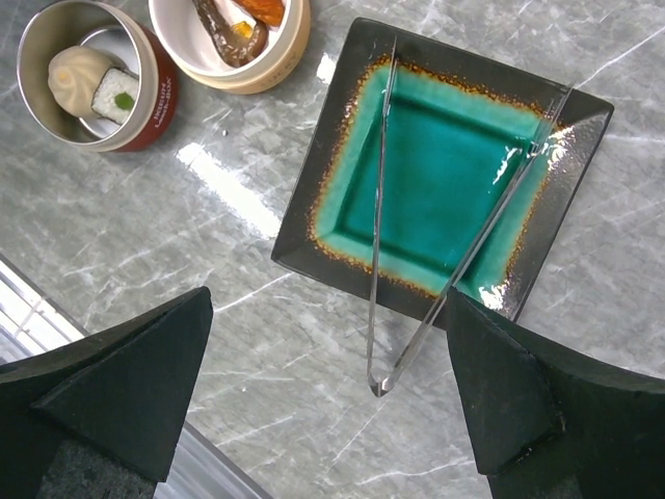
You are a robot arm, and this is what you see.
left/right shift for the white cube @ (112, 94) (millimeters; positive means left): +180
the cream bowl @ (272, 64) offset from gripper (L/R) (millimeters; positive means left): +47
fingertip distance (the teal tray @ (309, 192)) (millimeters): 200
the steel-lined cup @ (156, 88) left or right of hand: left
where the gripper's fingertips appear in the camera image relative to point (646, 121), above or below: below
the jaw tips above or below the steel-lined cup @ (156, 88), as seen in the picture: below
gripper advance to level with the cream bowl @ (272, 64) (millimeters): 218
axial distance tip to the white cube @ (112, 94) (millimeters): 221
